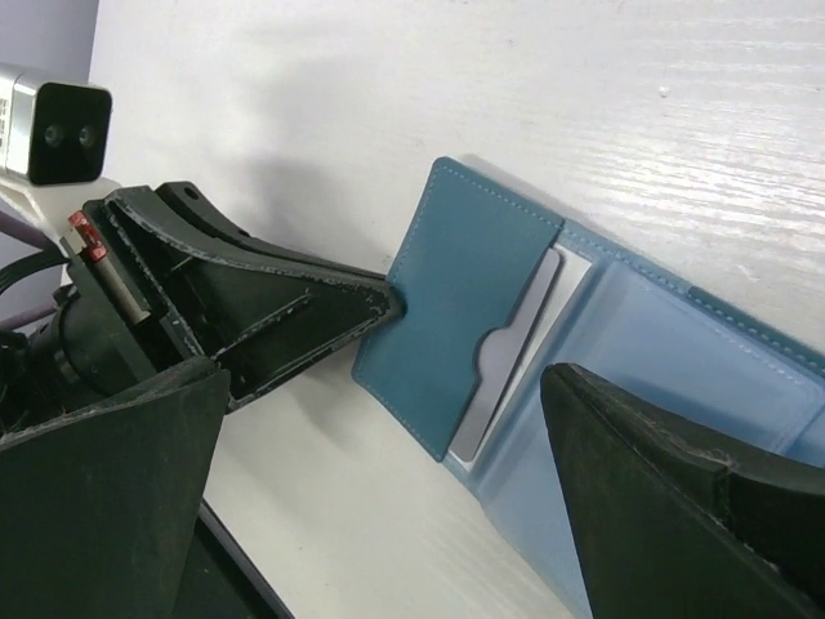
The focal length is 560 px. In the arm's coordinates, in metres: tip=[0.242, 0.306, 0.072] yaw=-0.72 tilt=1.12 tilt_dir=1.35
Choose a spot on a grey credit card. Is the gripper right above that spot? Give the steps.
Grey credit card: at (502, 344)
Going straight down, the gripper lands at: (514, 364)
Gap right in the image ≈ -0.005 m
Gap up in the image ≈ 0.007 m
Image right, in the arm's axes = (cos(yaw), sin(yaw)) = (cos(-0.72), sin(-0.72)) = (0.752, -0.659)
Image up, in the arm's axes = (-sin(yaw), cos(yaw)) = (0.659, 0.752)
Move = gap right · image right + gap up · image up = -0.005 · (0.752, -0.659) + 0.007 · (0.659, 0.752) = (0.001, 0.009) m
Goal = tip + move = (0.242, 0.306) + (0.001, 0.009) = (0.243, 0.315) m
Length of the move = √(0.001² + 0.009²) = 0.009 m
Lined up (within 0.02 m)? 0.009 < 0.02, so yes
